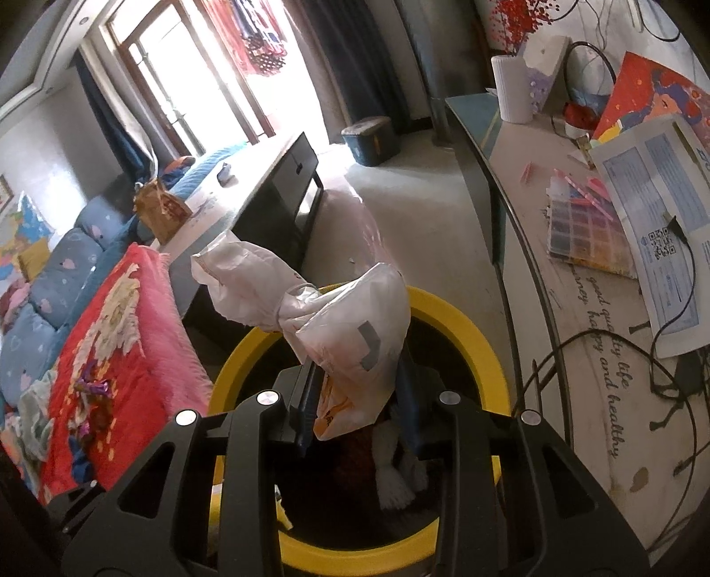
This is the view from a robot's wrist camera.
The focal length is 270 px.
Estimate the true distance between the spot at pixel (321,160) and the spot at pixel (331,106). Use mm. 436 millimeters
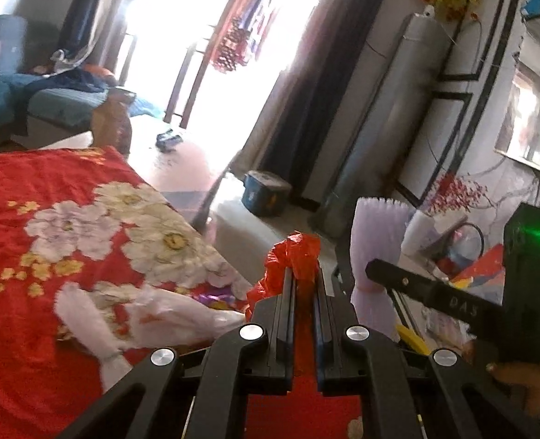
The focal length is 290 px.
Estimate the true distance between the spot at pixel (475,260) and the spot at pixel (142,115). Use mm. 2054 millimeters
